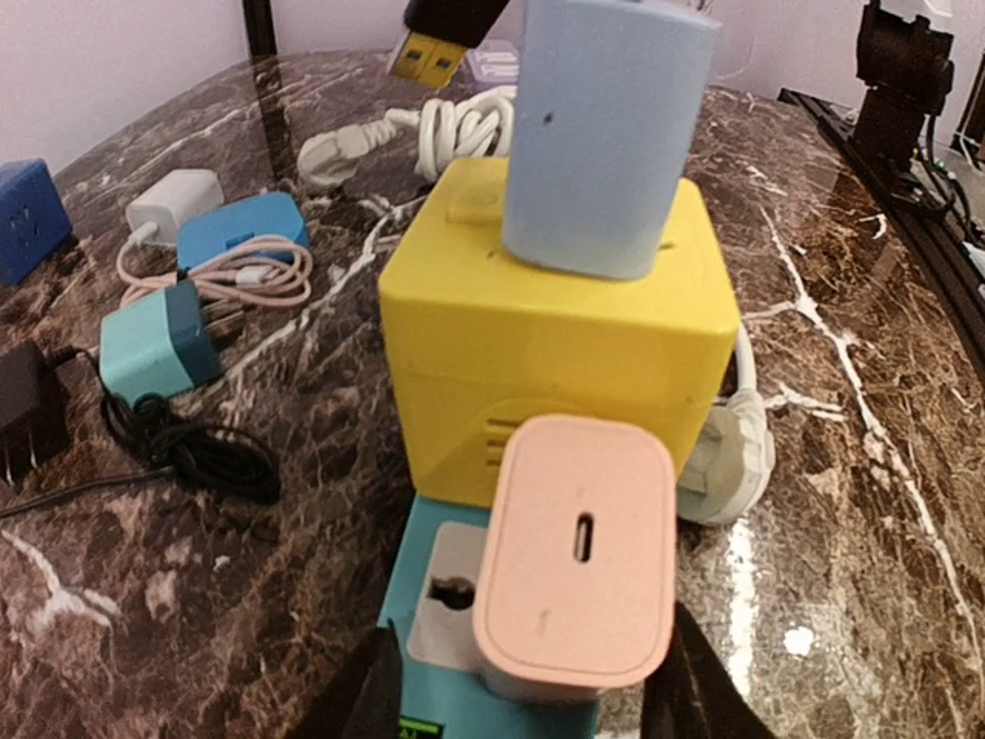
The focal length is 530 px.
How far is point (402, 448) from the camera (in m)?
0.170
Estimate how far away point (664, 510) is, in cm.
7.4
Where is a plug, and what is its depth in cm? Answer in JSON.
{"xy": [33, 393], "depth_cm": 14.9}
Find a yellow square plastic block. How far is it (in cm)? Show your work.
Pixel: (500, 342)
Endpoints: (386, 350), (731, 288)
Span in the image = √((731 − 386)² + (350 − 288)²) = 351 px
Actual span ≈ 6.0 cm
Distance from the camera = focal length × actual span / span in the image = 530 × 6.0 / 351 = 9.1 cm
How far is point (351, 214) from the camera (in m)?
0.271
